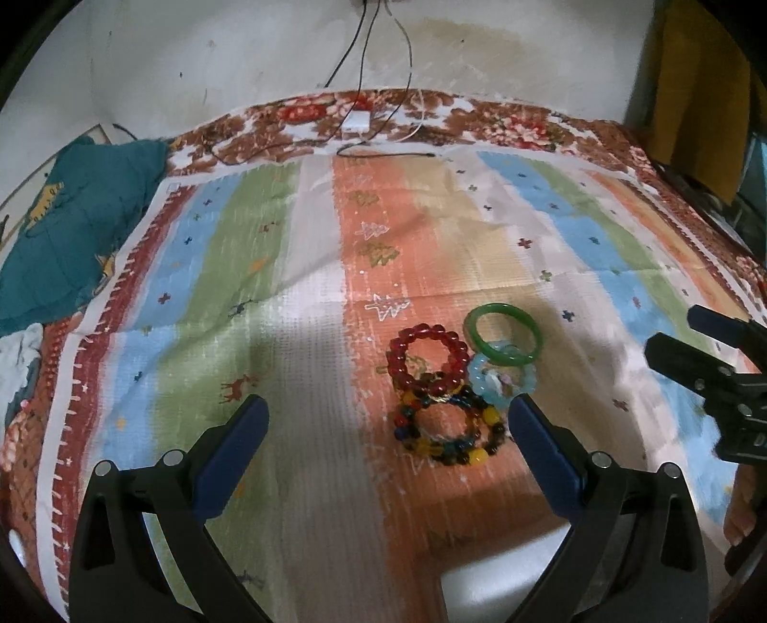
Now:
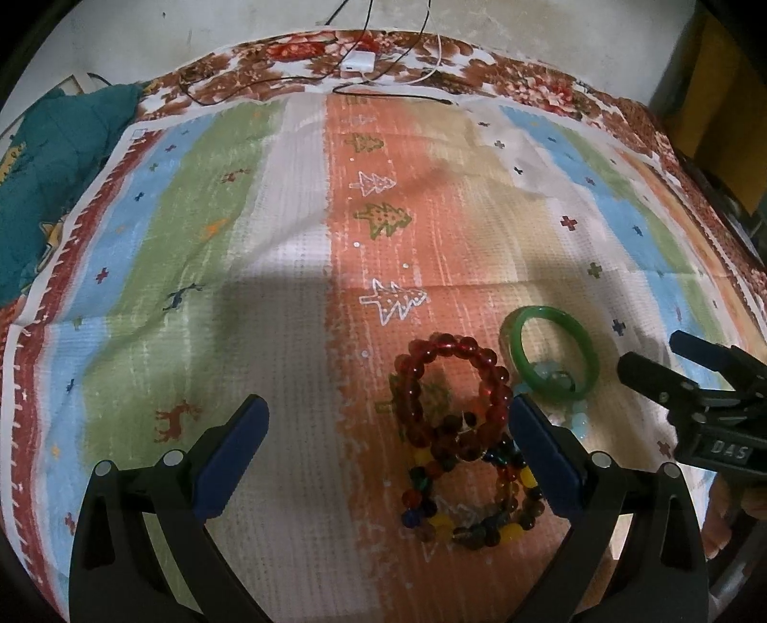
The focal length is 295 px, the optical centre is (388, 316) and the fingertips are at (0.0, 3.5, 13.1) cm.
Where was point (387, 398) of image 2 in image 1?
[384, 365]
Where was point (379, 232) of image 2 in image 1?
[377, 263]
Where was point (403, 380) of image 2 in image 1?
[394, 353]
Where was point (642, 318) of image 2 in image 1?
[590, 307]
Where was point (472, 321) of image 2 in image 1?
[443, 316]
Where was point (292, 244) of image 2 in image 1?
[318, 273]
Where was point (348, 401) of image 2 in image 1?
[359, 367]
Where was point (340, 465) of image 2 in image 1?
[353, 405]
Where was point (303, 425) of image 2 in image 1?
[329, 382]
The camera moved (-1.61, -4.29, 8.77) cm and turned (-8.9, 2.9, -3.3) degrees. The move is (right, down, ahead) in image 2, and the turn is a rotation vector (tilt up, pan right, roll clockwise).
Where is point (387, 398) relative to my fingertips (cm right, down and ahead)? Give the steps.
In image 1: (384, 365)
Lens distortion: small
With the camera's turn undone = (384, 365) rotated by (8.9, -2.9, 3.3) degrees = (368, 318)
Shift in y = 318 - 398 = -80 px
Pixels from centre = 318 - 316 = 2 px
Depth = (focal length * move down - pixels from centre * move ahead) / shift = (295 * (-4.29) - 2 * 8.77) / (-80) = (-1265.55 - 17.54) / (-80) = -1283.09 / (-80) = 16.0 cm
Right of the camera = (x - centre x) * depth / focal length = (387 - 388) * 16.0 / 295 = -0.1 cm
Down from the camera = (y - centre y) * depth / focal length = (398 - 316) * 16.0 / 295 = 4.4 cm
From the fingertips = (right, down, depth) - fingertips = (-0.1, 4.4, 16.0) - (0.0, 3.5, 13.1) = (-0.1, 0.9, 2.9) cm
Between the fingers? no
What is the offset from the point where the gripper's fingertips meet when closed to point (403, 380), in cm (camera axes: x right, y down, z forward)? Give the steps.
In image 1: (394, 353)
Lens distortion: small
With the camera's turn undone = (394, 353) rotated by (8.9, -2.9, 3.3) degrees = (378, 307)
Shift in y = 307 - 380 = -73 px
Pixels from centre = 307 - 316 = -9 px
Depth = (focal length * move down - pixels from centre * move ahead) / shift = (295 * (-4.29) - (-9) * 8.77) / (-73) = (-1265.55 - (-78.93)) / (-73) = -1186.62 / (-73) = 16.3 cm
Right of the camera = (x - centre x) * depth / focal length = (403 - 388) * 16.3 / 295 = 0.8 cm
Down from the camera = (y - centre y) * depth / focal length = (380 - 316) * 16.3 / 295 = 3.5 cm
From the fingertips = (right, down, depth) - fingertips = (0.8, 3.5, 16.3) - (0.0, 3.5, 13.1) = (0.8, 0.0, 3.2) cm
Between the fingers? no
